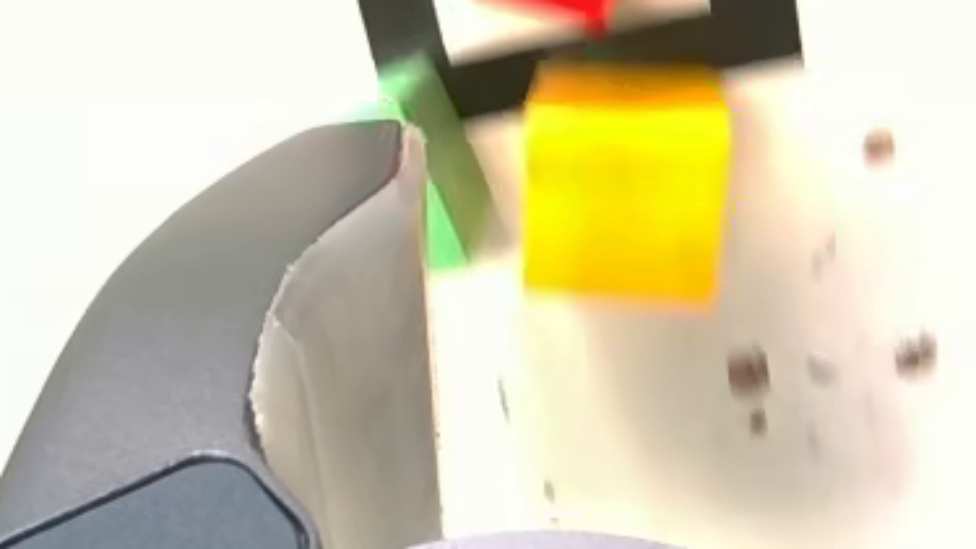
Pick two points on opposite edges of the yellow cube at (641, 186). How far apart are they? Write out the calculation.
Real size ≈ 4.1 cm
Endpoints: (520, 179), (727, 191)
Size in the image = sqrt((727 - 520)^2 + (191 - 179)^2) = 207 px
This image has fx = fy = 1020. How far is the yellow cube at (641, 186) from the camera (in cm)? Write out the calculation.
Distance = focal length * real size / size in the image = 1020 * 4.1 / 207 = 20.2 cm
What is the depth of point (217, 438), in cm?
7.6
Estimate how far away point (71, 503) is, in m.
0.072
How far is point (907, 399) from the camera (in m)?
0.253
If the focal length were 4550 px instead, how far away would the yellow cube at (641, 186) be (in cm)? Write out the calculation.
Distance = focal length * real size / size in the image = 4550 * 4.1 / 207 = 90.1 cm
